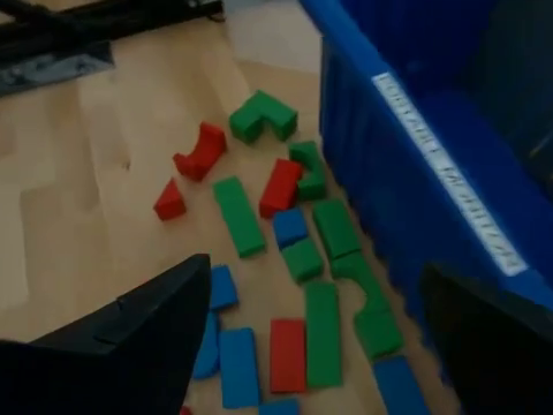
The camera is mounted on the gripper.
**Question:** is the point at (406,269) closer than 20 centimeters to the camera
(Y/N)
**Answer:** N

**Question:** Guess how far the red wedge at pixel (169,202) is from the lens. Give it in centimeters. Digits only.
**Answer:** 38.8

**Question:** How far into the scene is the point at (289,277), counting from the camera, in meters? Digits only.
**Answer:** 0.377

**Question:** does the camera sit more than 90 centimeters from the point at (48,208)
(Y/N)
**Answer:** N

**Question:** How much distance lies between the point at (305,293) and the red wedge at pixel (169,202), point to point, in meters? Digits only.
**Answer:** 0.167

